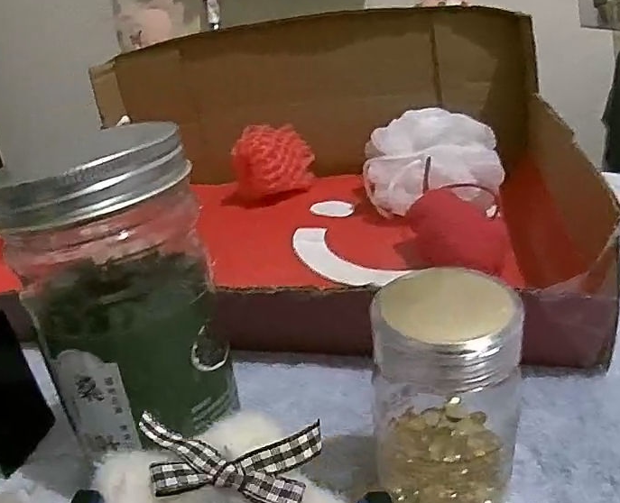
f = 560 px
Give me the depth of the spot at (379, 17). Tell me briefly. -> Somewhere near 42 cm.
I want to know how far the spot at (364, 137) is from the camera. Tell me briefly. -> It's 46 cm away.
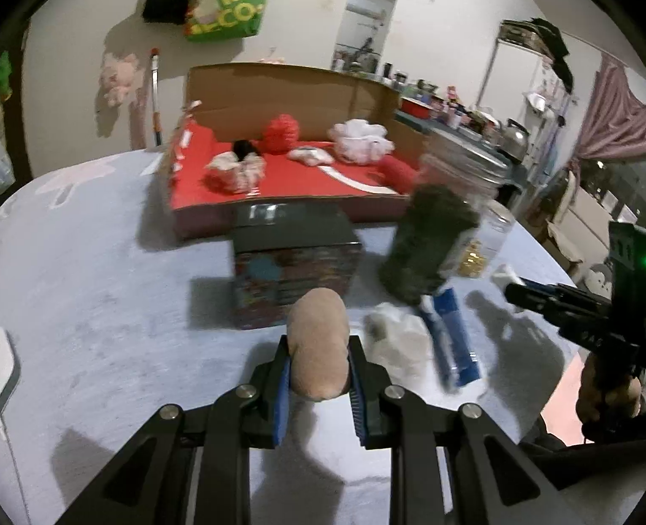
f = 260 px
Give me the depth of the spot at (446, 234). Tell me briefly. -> Somewhere near 16 cm.
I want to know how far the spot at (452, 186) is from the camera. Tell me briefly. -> It's 14 cm away.
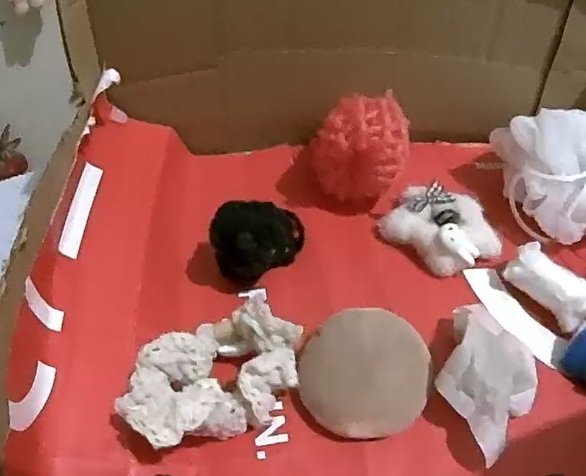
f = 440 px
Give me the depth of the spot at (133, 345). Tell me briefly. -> Somewhere near 16 cm.
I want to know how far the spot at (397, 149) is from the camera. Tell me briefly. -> It's 21 cm away.
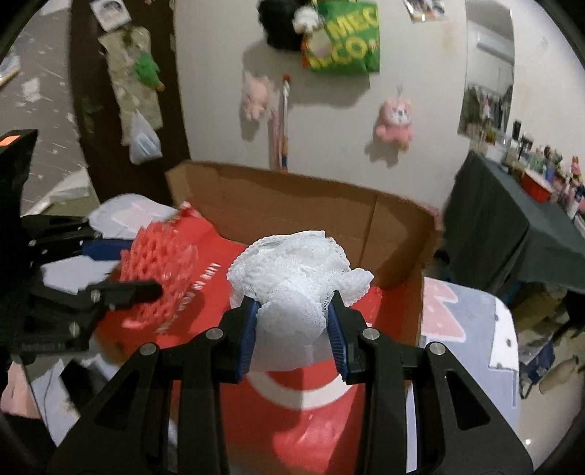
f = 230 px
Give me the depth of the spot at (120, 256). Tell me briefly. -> Somewhere near 14 cm.
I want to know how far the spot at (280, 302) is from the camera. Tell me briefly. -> It's 9 cm away.
